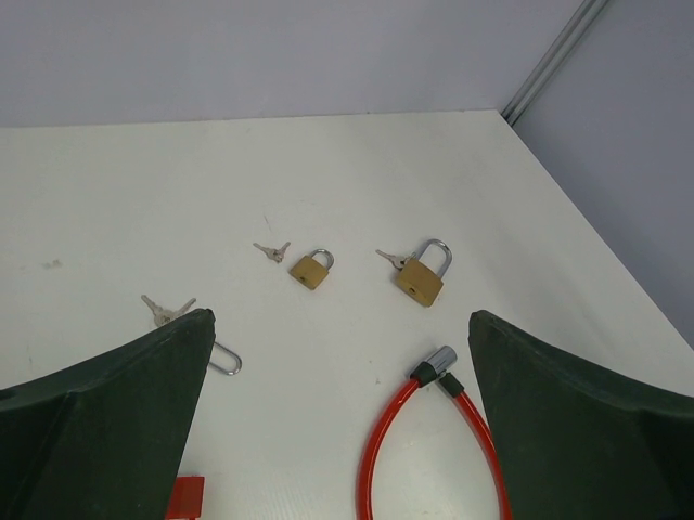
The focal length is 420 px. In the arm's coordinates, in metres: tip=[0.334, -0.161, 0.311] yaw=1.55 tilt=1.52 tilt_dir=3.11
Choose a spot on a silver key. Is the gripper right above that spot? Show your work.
Silver key: pixel (275, 255)
Going straight down, the gripper lands at: (239, 473)
Error right in the image ≈ 0.005 m
Error up in the image ≈ 0.244 m
Image right, in the arm's axes = (cos(yaw), sin(yaw)) = (cos(1.55), sin(1.55)) = (0.021, 1.000)
Image up, in the arm's axes = (-sin(yaw), cos(yaw)) = (-1.000, 0.021)
Move = error right · image right + error up · image up = 0.005 · (0.021, 1.000) + 0.244 · (-1.000, 0.021) = (-0.244, 0.010) m
Target = tip + move = (0.334, -0.161) + (-0.244, 0.010) = (0.090, -0.151) m
Distance to move = √((-0.244)² + 0.010²) = 0.244 m
Lined up (within 0.02 m)? 0.244 ≥ 0.02, so no
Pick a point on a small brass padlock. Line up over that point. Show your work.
Small brass padlock: pixel (423, 284)
Going straight down, the gripper lands at: (239, 473)
Error right in the image ≈ 0.194 m
Error up in the image ≈ 0.231 m
Image right, in the arm's axes = (cos(yaw), sin(yaw)) = (cos(1.55), sin(1.55)) = (0.021, 1.000)
Image up, in the arm's axes = (-sin(yaw), cos(yaw)) = (-1.000, 0.021)
Move = error right · image right + error up · image up = 0.194 · (0.021, 1.000) + 0.231 · (-1.000, 0.021) = (-0.227, 0.199) m
Target = tip + move = (0.334, -0.161) + (-0.227, 0.199) = (0.107, 0.038) m
Distance to move = √((-0.227)² + 0.199²) = 0.302 m
Lined up already (within 0.02 m)? 0.302 ≥ 0.02, so no
